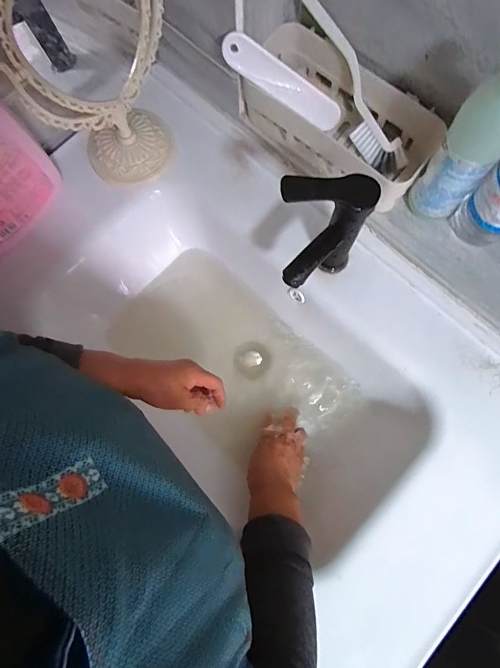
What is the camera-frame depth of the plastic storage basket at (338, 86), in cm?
49.4
